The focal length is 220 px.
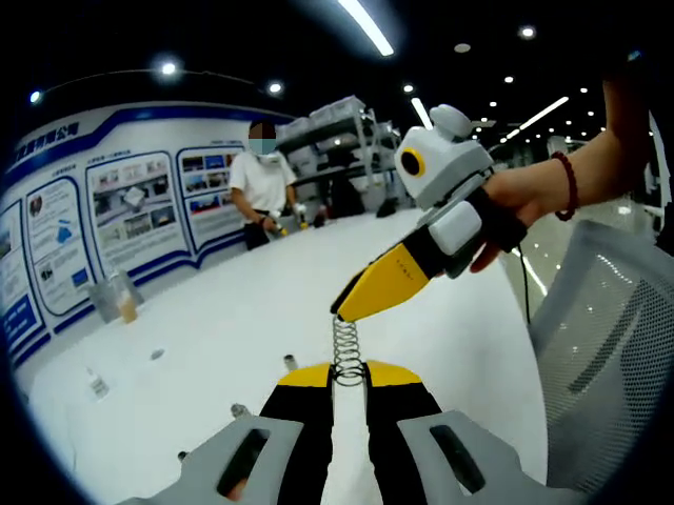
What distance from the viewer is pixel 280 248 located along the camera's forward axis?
1.12m

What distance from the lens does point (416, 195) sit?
19.5cm

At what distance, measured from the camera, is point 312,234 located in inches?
53.32

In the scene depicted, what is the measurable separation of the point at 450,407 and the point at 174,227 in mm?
2359

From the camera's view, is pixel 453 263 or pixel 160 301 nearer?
pixel 453 263

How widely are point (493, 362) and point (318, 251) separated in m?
0.74

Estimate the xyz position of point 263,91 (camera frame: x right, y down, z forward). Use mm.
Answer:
(-1134, -2418, 2417)

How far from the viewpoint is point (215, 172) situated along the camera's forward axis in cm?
207.8

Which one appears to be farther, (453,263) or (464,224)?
(453,263)

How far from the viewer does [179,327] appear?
1.389 feet

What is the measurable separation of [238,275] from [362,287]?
77.1 centimetres

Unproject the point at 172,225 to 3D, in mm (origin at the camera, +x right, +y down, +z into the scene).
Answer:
(-1642, -314, 1686)

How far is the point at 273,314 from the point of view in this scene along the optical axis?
16.92 inches

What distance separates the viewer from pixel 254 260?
0.97 metres

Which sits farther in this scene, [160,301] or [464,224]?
[160,301]

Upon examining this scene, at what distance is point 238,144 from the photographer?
7.603 feet

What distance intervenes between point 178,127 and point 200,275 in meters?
1.89
